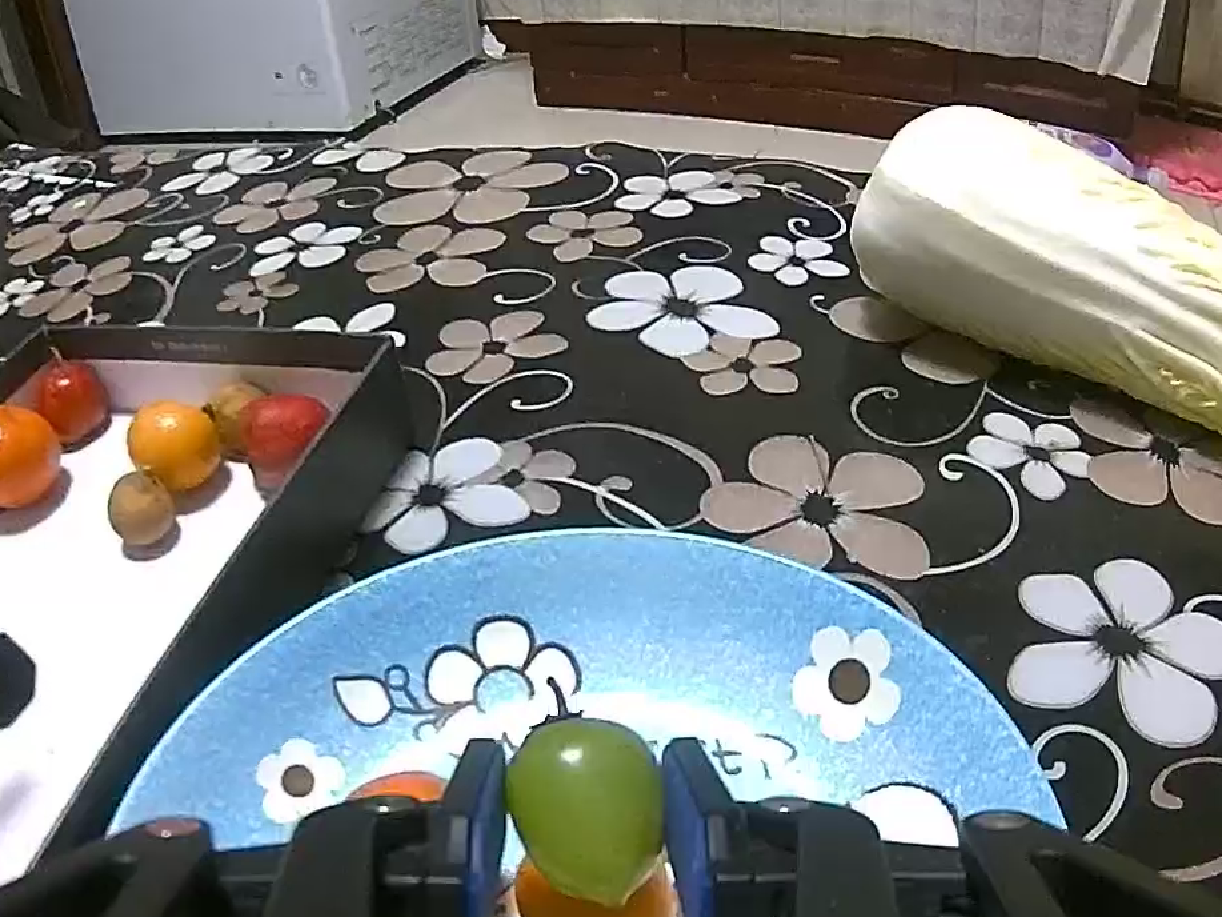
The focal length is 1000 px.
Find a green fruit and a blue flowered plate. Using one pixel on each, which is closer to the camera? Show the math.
Green fruit: at (587, 792), depth ≈ 13.7 cm
Blue flowered plate: at (809, 689), depth ≈ 23.3 cm
Compare the depths: 13.7 < 23.3
Closer to the camera: green fruit
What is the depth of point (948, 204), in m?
0.316
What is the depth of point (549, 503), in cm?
31.5
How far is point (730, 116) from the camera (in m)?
1.729
